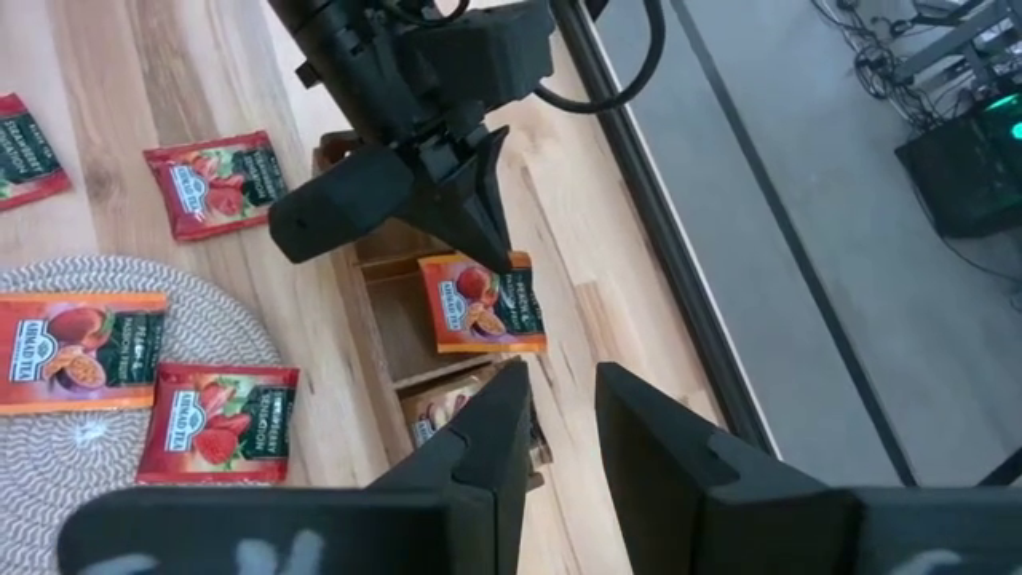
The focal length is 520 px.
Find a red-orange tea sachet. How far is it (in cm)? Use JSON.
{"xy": [217, 176], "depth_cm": 34.2}
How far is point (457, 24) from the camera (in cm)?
22.2
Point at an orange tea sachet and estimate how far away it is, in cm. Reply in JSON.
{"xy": [80, 337], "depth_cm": 28.2}
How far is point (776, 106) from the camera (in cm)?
205.2
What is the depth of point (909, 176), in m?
2.237
